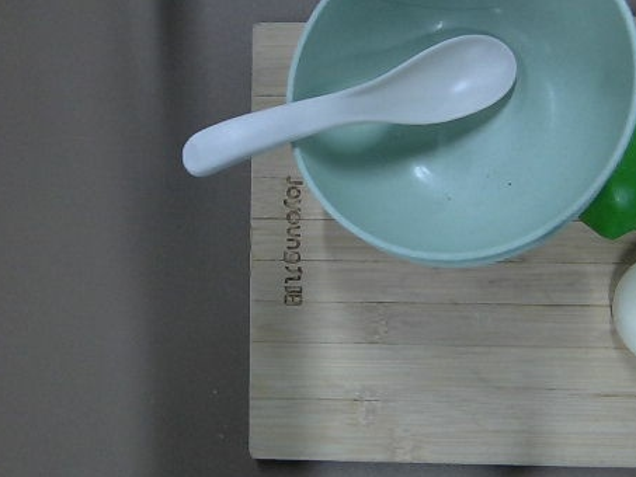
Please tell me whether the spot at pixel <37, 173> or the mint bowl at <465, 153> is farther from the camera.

The spot at pixel <37, 173> is farther.

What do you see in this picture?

A white spoon rests in a pale green bowl on a light wooden board, with parts of a green object and a white object at the right edge, all on a grey surface.

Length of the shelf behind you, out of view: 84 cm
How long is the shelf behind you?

84 cm

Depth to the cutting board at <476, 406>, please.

About 34.2 cm from the camera.

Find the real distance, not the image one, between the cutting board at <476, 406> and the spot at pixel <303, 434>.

I get 9.4 cm.

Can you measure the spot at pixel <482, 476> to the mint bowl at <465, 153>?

About 18.2 cm apart.

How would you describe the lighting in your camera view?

Fairly dim

